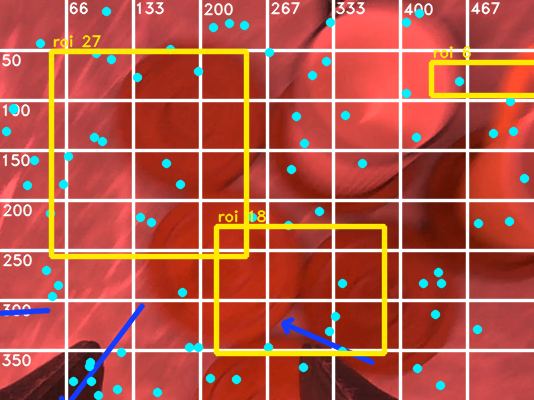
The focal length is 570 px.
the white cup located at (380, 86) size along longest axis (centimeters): 12.6
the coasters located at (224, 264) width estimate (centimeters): 10.8
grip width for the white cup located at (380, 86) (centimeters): 8.6
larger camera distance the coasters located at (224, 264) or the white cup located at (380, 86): coasters
